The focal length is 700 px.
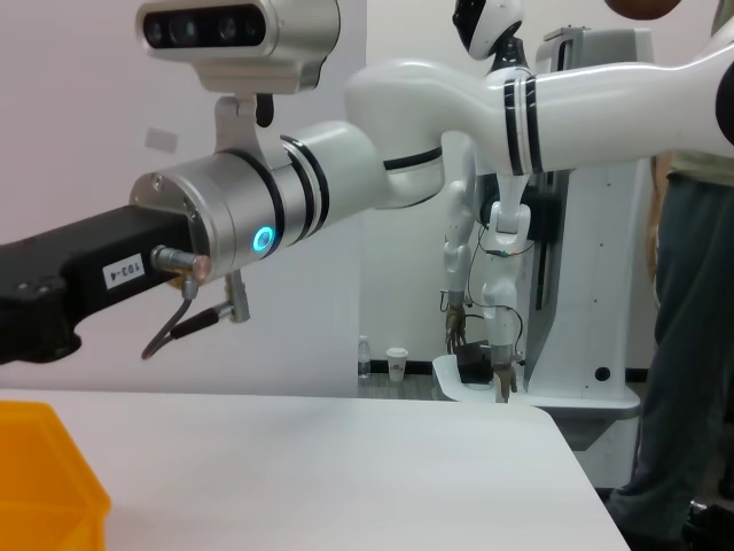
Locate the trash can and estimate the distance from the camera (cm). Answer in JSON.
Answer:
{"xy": [46, 471], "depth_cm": 40.4}

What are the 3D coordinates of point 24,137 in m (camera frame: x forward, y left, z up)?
(0.686, 0.325, 0.138)

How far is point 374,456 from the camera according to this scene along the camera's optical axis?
60.5 centimetres

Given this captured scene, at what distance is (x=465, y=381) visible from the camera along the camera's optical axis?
2.072 metres

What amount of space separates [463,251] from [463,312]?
0.721 ft

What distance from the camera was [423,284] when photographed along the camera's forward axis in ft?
8.879

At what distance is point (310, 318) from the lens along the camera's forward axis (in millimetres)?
732

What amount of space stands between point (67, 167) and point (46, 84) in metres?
0.079

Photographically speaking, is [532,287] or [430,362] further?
[430,362]

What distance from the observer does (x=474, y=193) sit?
83.46 inches

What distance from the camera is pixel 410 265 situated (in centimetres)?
268.5

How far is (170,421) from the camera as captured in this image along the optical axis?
662 mm

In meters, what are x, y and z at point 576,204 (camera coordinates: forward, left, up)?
(1.915, -0.595, 0.201)

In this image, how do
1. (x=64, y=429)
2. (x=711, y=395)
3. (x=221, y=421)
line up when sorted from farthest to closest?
(x=711, y=395) → (x=221, y=421) → (x=64, y=429)

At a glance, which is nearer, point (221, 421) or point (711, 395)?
point (221, 421)

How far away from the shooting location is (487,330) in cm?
181.3

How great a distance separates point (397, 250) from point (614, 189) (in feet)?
3.101

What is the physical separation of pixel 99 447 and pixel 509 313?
4.318ft
